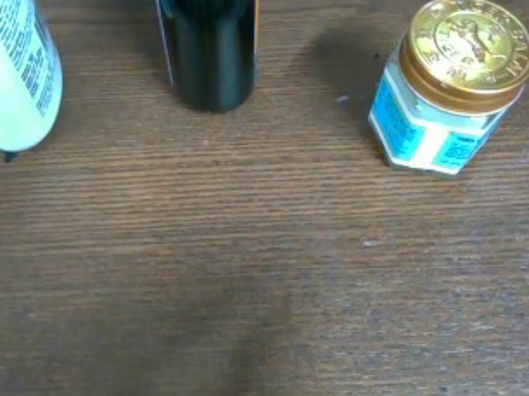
| the container at (458, 68) measured width (cm) | 3.9 |
| the container at (458, 68) measured length (cm) | 6.0 |
| the container at (458, 68) z distance from camera (cm) | 16.3 |
